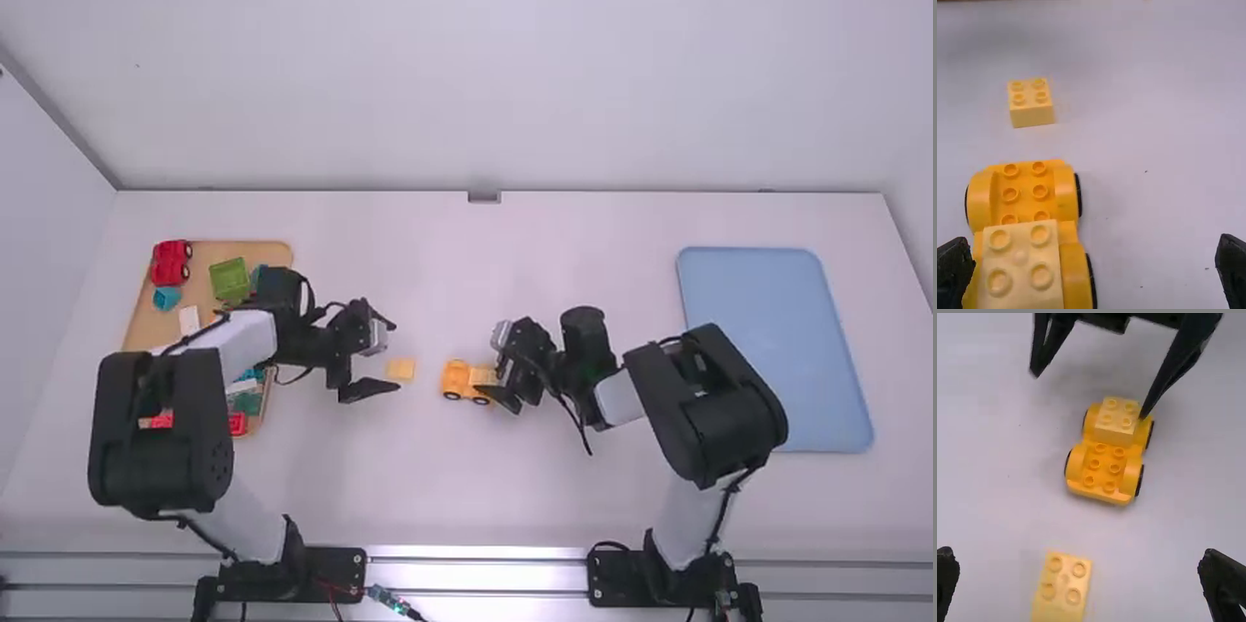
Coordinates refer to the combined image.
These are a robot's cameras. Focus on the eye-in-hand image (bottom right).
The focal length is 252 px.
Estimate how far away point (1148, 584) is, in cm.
17.6
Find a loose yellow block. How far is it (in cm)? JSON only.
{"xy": [1061, 586], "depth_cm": 15.7}
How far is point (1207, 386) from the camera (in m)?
0.269
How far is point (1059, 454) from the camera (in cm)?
23.5
